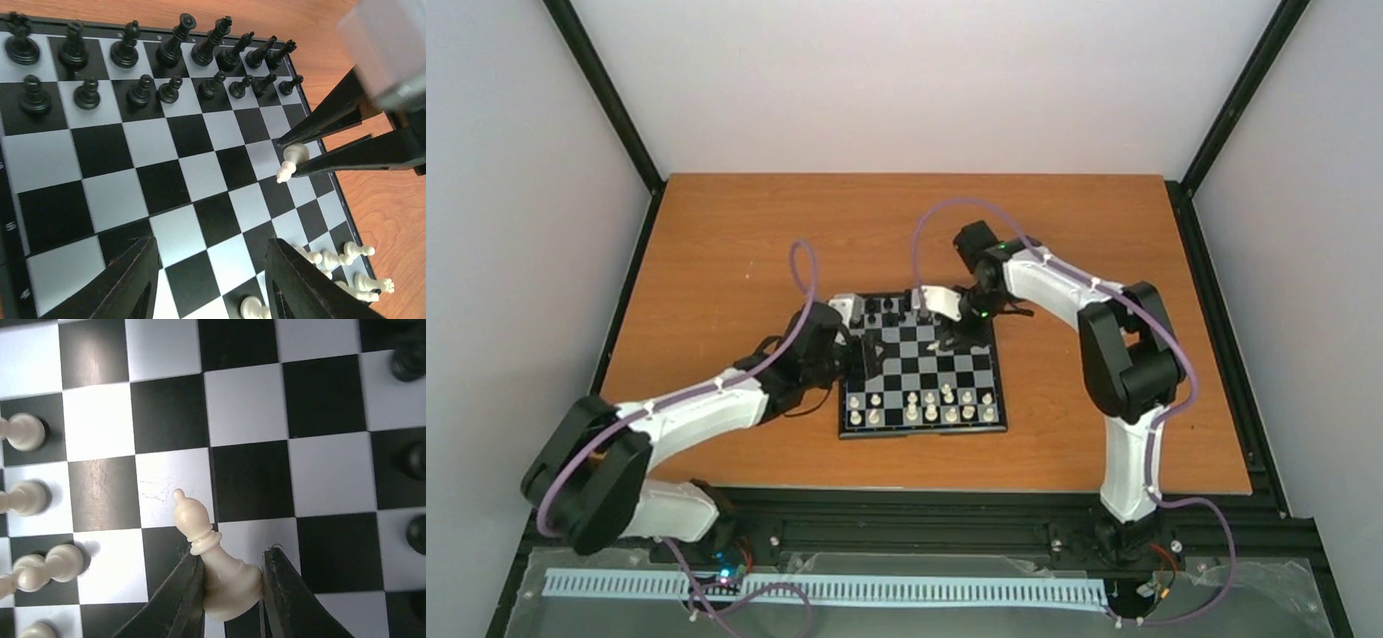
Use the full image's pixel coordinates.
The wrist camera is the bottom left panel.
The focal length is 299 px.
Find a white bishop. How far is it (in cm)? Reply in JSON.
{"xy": [209, 556], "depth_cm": 8.2}
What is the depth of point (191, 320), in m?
0.126
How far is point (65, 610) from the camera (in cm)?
13.0
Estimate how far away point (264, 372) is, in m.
0.122
